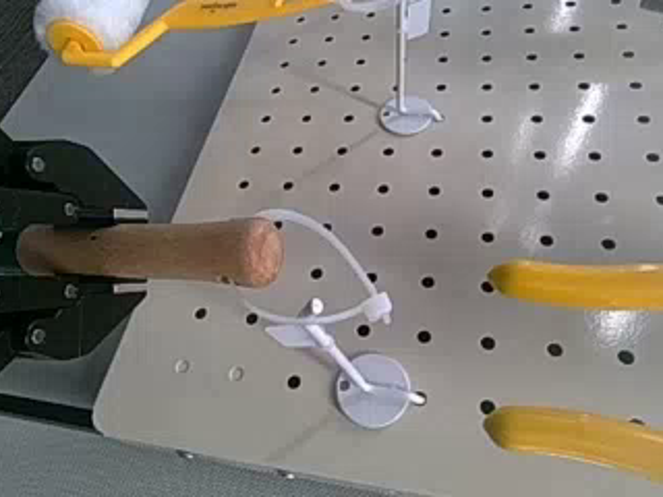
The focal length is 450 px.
which is nearer, point x=622, y=388 or point x=533, y=230
[A] point x=622, y=388
[B] point x=533, y=230

A

The white peg hook at x=376, y=384 — depth?
[A] 20 centimeters
[B] 35 centimeters
[C] 63 centimeters
[D] 11 centimeters

A

Note to self: check how much farther point x=429, y=168 is from the camera than point x=545, y=390.
[A] 7 centimeters
[B] 14 centimeters

A

